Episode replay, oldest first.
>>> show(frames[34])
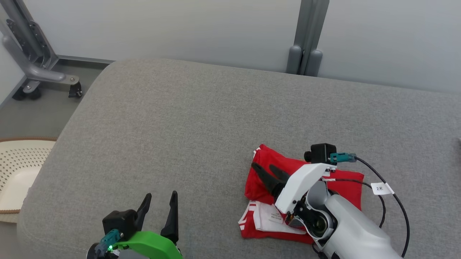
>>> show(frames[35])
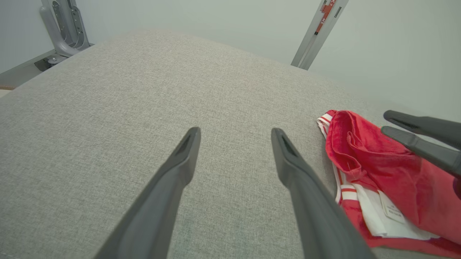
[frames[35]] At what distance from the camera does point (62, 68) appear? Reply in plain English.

The depth is 26.8 cm.

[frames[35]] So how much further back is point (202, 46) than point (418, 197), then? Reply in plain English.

Depth difference is 22.9 cm.

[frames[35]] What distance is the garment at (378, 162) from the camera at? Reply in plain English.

19.6 cm or so.

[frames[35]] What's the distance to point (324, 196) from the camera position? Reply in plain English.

Approximately 6.4 cm.

